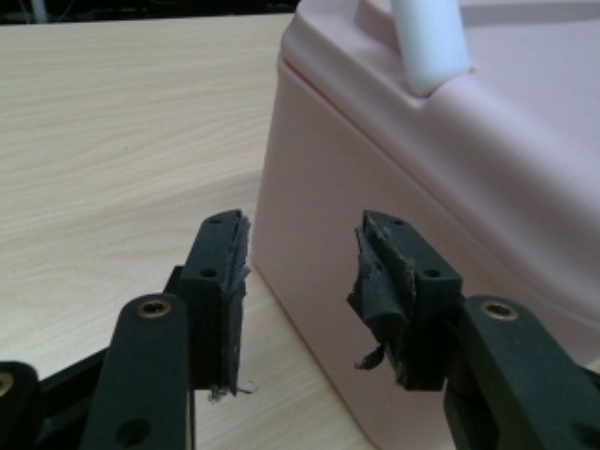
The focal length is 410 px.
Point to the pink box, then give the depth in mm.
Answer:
(479, 177), 109 mm

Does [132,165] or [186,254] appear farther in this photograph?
[132,165]

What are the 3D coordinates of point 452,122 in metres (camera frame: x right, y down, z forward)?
(0.041, -0.027, 0.112)

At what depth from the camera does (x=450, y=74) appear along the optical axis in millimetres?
116

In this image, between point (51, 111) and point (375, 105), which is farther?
point (51, 111)

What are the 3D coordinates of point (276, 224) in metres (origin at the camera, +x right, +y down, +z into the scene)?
(-0.012, 0.000, 0.208)

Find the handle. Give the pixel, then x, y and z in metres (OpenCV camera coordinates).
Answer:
(432, 44), at (0.036, -0.049, 0.114)

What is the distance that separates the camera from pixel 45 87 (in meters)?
0.33

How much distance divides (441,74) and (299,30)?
62 millimetres

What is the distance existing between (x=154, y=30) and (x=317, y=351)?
0.42 m

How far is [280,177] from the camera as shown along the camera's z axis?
193 mm

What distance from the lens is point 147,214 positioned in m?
0.26

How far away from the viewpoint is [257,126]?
0.36 metres

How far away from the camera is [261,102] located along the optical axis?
38.8cm

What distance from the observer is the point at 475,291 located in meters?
0.11

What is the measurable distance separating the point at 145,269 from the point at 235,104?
205 millimetres

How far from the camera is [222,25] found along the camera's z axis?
50.7 centimetres

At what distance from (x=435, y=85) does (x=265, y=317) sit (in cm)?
14.9

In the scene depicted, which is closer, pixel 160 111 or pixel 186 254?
pixel 186 254
